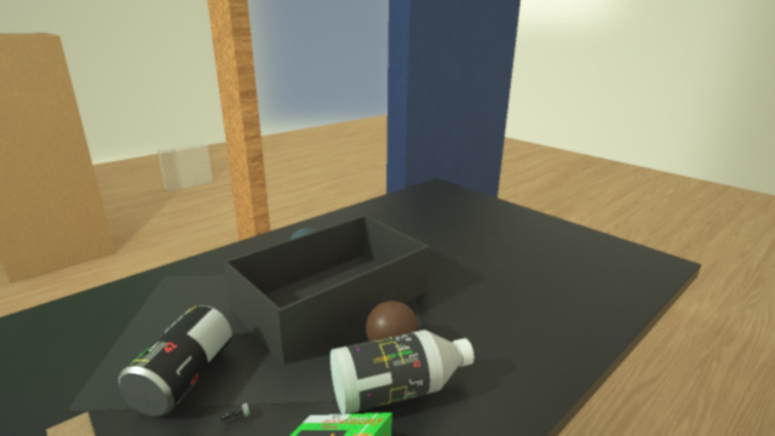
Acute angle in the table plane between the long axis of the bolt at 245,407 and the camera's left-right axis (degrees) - 27°
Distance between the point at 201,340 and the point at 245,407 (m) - 0.095 meters
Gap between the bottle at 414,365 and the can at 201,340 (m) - 0.140 meters
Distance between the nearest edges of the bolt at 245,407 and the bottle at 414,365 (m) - 0.095 meters
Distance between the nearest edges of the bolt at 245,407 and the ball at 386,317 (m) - 0.159 meters
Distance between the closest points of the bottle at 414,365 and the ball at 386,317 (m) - 0.005 meters
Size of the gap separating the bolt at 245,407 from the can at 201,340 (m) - 0.047 meters
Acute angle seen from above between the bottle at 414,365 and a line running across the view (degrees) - 19°
